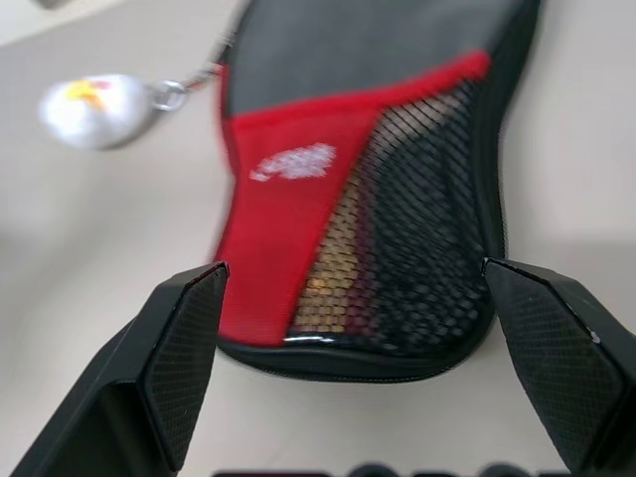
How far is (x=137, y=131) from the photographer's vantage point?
266mm

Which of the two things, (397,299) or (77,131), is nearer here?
(397,299)

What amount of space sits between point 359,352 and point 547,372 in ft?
0.200

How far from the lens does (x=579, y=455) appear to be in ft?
0.222

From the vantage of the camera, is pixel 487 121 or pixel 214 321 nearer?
pixel 214 321

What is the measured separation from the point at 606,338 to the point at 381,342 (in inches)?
2.75

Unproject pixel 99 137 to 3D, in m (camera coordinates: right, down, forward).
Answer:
(-0.139, -0.066, 0.254)

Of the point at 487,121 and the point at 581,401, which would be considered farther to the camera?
the point at 487,121

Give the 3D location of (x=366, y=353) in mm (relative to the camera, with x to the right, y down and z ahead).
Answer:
(17, 37, 127)

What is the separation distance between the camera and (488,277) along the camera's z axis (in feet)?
0.345

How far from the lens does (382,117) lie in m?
0.172

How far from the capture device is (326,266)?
14.9cm

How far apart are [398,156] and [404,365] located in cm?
8.4

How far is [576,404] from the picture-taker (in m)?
0.068

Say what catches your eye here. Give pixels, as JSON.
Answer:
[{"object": "mesh pocket", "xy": [417, 229]}]

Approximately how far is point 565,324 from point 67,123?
0.933ft

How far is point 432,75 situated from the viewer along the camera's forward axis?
17.4cm

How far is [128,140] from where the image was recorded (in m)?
0.272
